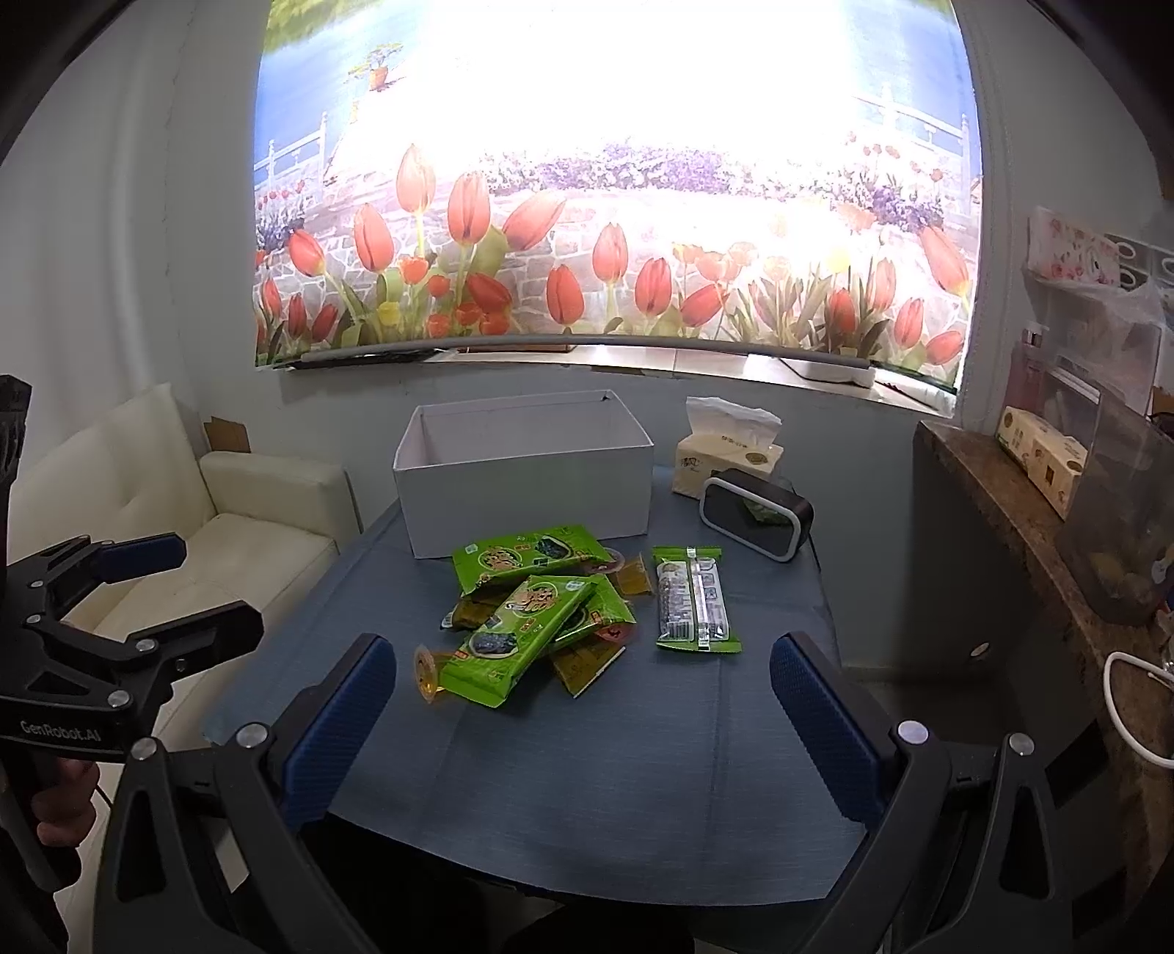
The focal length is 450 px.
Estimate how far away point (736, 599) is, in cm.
44.7
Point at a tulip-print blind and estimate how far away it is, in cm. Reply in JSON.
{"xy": [764, 177], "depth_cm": 51.0}
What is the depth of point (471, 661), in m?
0.332
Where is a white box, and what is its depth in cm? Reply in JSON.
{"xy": [532, 461], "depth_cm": 47.1}
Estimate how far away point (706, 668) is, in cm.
37.4
